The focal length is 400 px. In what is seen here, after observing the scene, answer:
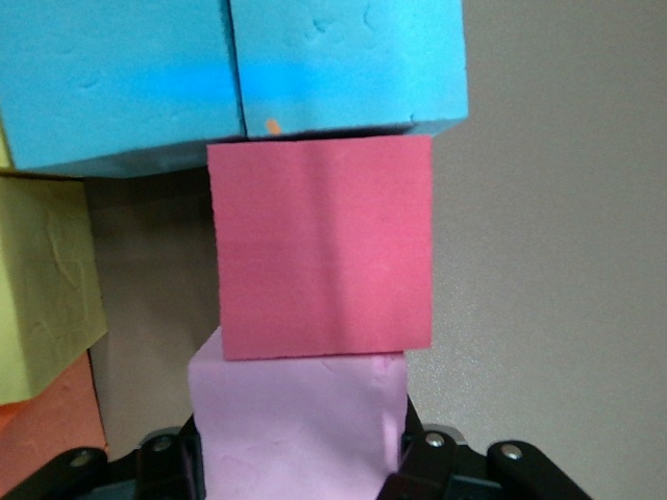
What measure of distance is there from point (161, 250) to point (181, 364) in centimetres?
5.1

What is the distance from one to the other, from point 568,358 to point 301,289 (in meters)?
0.14

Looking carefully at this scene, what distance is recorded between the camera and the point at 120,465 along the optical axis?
0.11 m

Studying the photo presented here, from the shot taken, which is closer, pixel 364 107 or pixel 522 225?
pixel 364 107

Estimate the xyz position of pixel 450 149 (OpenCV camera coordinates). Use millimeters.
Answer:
(48, -43, 169)

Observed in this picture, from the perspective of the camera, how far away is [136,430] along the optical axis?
0.18 meters

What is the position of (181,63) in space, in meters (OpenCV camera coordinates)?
(-0.040, -0.049, 0.105)

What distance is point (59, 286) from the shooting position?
13.8 centimetres

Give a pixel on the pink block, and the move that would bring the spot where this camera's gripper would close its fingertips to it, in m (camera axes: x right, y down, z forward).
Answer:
(296, 427), offset (-0.001, -0.009, -0.048)

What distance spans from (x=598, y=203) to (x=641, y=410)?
0.331 ft

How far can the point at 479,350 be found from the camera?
0.596 feet

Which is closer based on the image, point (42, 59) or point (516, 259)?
point (42, 59)

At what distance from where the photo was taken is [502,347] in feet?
0.60

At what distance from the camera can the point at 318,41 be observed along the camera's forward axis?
0.10m

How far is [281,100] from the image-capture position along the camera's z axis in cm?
10.6

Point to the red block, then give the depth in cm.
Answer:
(323,246), 11.0 cm

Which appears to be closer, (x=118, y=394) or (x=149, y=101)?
(x=149, y=101)

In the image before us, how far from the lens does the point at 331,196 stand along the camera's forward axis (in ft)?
0.35

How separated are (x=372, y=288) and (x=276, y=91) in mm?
59
